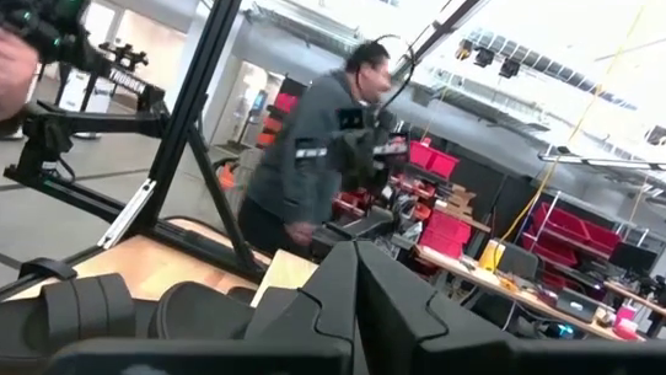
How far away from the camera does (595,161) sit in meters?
4.635

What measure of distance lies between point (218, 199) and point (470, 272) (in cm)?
190.8

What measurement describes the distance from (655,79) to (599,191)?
138.5 centimetres

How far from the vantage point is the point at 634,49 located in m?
3.573

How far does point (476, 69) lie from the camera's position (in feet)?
14.774

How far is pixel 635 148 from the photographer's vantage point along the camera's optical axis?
4557 millimetres

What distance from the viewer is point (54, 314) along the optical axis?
355mm

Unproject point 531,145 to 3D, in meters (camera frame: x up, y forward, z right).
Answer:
(0.487, 4.749, 2.308)

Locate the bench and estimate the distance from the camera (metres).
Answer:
(497, 282), 2.334 metres

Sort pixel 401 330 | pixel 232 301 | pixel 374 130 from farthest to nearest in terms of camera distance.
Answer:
pixel 374 130 → pixel 232 301 → pixel 401 330

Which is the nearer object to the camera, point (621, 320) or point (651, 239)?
point (621, 320)

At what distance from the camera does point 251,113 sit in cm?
466.1

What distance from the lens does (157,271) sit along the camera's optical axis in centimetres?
62.8

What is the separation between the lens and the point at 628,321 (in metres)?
2.499

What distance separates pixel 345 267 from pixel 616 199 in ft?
18.475

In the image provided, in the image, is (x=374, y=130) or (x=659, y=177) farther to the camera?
(x=659, y=177)

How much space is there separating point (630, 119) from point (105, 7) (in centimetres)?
590.5

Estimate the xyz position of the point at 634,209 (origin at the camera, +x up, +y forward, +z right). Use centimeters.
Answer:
(-25.1, 462.8, 339.9)
